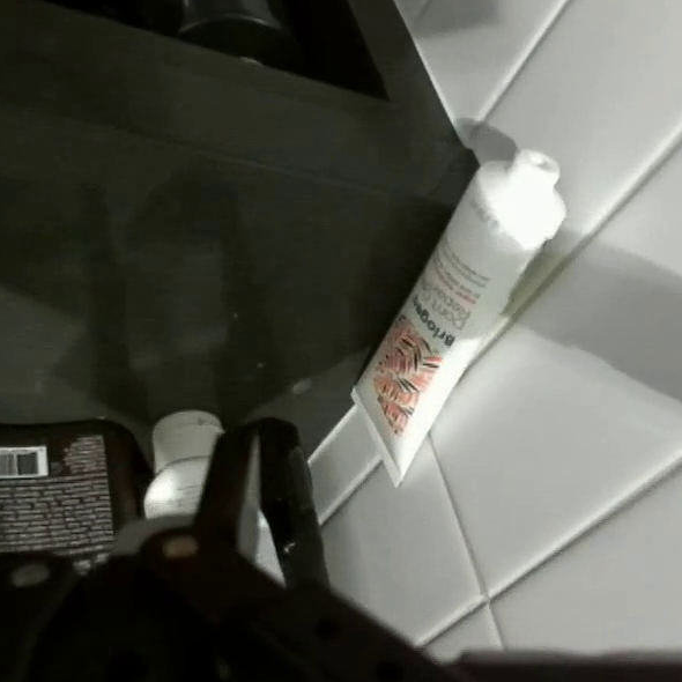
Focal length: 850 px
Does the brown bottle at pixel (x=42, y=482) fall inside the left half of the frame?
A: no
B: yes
B
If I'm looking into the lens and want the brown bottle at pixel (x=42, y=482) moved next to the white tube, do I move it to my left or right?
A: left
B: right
A
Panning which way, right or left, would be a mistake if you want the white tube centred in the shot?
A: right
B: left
B
